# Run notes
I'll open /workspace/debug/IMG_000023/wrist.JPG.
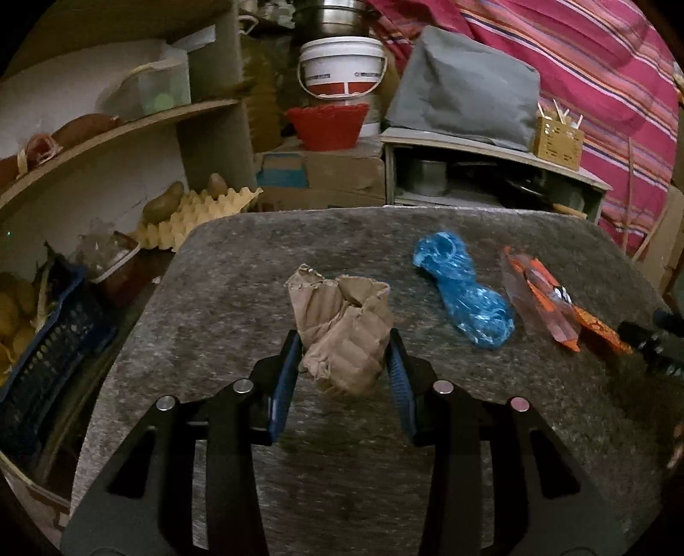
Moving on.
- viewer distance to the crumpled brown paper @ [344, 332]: 10.0cm
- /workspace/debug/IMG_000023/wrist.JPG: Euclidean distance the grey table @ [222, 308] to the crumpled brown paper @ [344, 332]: 17.3cm
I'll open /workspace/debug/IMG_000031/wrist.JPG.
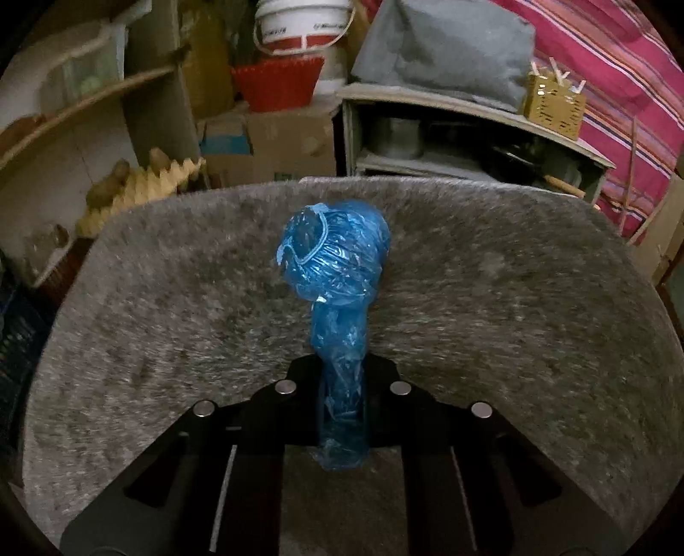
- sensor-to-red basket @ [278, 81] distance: 46.5cm
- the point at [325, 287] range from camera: 10.1cm
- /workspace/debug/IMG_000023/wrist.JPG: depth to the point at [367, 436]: 14.0cm
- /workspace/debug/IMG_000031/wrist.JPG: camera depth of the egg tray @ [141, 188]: 46.8cm
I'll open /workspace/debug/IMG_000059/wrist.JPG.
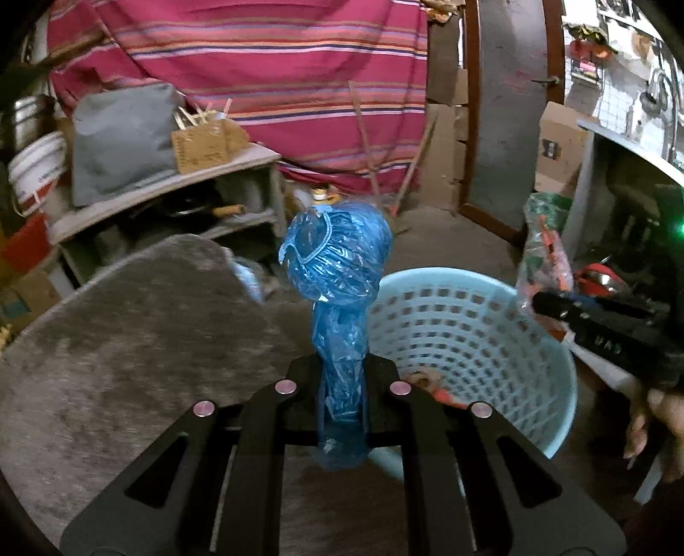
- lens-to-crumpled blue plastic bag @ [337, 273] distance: 9.8cm
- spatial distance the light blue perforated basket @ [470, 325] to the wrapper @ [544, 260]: 17.3cm
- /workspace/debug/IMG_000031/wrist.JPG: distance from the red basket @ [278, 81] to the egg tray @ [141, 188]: 40.3cm
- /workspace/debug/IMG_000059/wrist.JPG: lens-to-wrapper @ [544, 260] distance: 16.8cm
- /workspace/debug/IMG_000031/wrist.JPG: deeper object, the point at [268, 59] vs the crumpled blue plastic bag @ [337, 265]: The point at [268, 59]
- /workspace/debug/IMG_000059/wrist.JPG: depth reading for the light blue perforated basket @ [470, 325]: 32.1cm
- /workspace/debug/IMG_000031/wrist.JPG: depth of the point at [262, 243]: 20.6cm
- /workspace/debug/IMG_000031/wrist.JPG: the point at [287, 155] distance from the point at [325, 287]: 49.4cm
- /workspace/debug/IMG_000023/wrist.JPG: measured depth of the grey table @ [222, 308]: 23.0cm
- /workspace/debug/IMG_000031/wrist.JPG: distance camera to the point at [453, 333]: 15.2cm
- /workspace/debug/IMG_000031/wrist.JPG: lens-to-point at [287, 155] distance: 51.1cm
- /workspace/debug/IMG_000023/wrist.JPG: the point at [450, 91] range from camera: 59.9cm
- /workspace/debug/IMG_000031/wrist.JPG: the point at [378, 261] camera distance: 11.3cm
